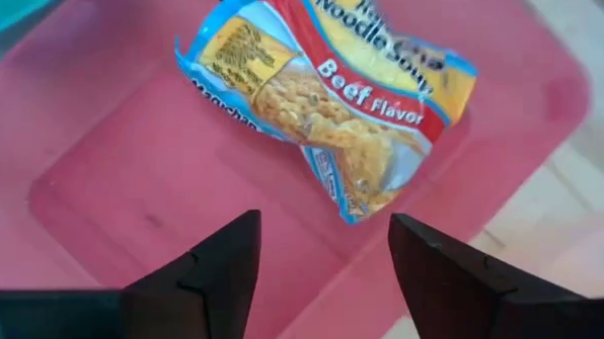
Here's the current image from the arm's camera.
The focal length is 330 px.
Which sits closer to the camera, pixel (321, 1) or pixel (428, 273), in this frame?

Looks like pixel (428, 273).

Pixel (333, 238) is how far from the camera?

The depth is 20.2 cm.

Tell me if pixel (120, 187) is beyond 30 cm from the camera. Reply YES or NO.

NO

